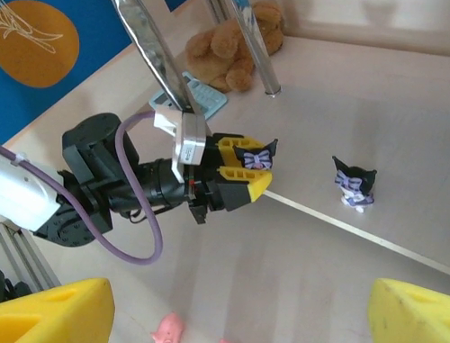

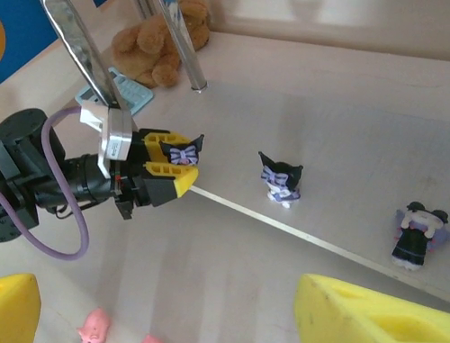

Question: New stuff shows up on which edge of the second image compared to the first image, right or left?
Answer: right

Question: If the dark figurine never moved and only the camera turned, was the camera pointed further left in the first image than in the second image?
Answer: yes

